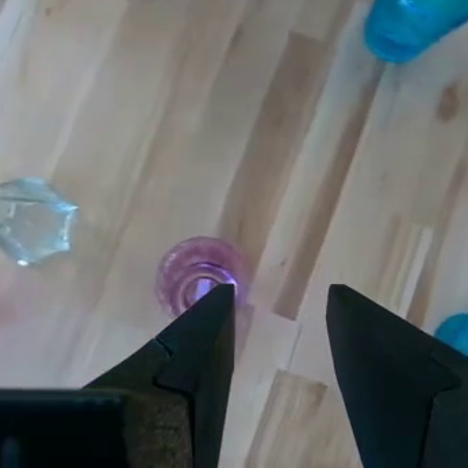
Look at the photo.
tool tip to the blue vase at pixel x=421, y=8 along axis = 24.1 centimetres
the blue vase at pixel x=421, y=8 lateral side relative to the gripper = Right
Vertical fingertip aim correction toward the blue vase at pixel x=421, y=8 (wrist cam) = Up
